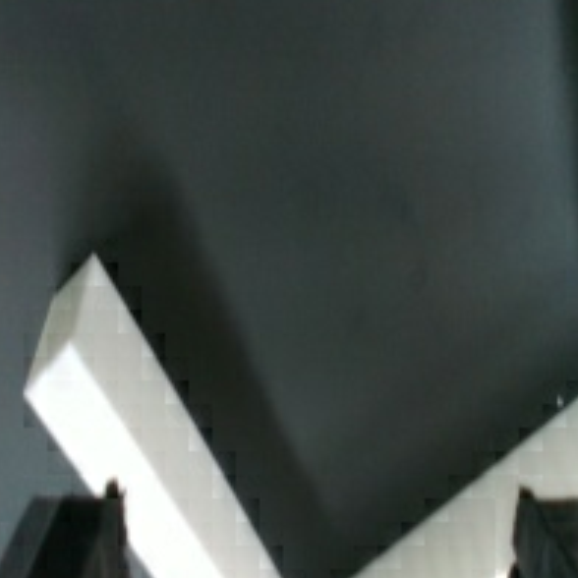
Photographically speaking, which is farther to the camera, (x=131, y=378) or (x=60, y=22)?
(x=131, y=378)

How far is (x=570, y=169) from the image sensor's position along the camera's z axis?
0.574 feet

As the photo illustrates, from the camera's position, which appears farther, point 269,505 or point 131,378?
point 269,505

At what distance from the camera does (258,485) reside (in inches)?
8.41

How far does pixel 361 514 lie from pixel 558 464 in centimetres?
8.7

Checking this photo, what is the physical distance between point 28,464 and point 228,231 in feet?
0.351

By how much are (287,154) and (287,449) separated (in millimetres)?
81

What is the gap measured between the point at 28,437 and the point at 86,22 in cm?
10.5

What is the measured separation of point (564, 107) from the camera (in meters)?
0.167

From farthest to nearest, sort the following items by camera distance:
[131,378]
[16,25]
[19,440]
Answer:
1. [19,440]
2. [131,378]
3. [16,25]

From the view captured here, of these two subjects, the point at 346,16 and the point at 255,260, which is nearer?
the point at 346,16

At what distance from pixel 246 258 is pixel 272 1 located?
0.178ft

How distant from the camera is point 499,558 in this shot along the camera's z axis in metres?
0.202

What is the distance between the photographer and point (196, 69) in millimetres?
153

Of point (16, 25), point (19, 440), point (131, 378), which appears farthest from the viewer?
point (19, 440)

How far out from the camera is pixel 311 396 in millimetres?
200

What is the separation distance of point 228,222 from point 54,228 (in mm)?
61

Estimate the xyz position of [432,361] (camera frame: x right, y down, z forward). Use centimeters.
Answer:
(6.1, 1.7, 20.0)

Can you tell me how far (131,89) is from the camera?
0.153m

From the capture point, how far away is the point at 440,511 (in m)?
0.226

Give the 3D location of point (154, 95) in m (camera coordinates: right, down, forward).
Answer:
(-0.044, -0.036, 0.154)

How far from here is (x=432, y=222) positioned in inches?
7.00

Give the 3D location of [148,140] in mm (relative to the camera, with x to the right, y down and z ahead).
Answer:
(-48, -29, 159)
